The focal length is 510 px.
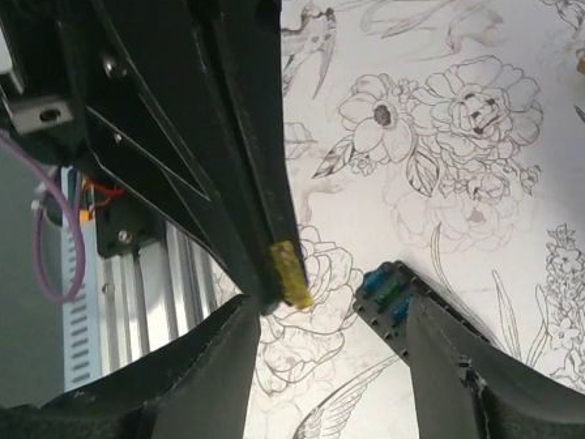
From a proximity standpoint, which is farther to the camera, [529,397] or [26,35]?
[26,35]

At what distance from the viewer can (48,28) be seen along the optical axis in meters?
0.154

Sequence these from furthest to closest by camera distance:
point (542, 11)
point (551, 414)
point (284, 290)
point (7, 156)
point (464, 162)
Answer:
point (7, 156)
point (542, 11)
point (464, 162)
point (284, 290)
point (551, 414)

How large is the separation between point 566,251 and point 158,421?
0.353m

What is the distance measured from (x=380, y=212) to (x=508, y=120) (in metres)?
0.128

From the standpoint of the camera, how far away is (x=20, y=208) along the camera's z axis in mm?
581

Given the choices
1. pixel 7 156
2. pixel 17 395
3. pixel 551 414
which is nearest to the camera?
pixel 551 414

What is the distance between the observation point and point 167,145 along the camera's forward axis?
6.05 inches

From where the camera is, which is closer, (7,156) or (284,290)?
(284,290)

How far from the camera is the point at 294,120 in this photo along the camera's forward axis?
0.492 metres

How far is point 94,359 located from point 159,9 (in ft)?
1.355

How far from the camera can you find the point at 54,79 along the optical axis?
168mm

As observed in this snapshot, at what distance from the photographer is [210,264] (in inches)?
18.29

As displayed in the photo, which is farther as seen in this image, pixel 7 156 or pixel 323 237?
pixel 7 156

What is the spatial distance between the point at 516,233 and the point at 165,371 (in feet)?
1.110

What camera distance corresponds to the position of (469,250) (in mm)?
377

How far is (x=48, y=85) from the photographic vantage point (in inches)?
6.57

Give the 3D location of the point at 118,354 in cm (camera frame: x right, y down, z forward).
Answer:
(-15.2, 11.9, 45.9)

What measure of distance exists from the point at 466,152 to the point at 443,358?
34.5 cm

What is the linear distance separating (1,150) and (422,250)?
51.3 cm

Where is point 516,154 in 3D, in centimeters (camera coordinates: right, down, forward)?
(17.7, -5.1, 39.3)

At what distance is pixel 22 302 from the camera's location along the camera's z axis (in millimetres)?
524

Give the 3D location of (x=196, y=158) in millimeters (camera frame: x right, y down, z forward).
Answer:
(-24, -15, 134)
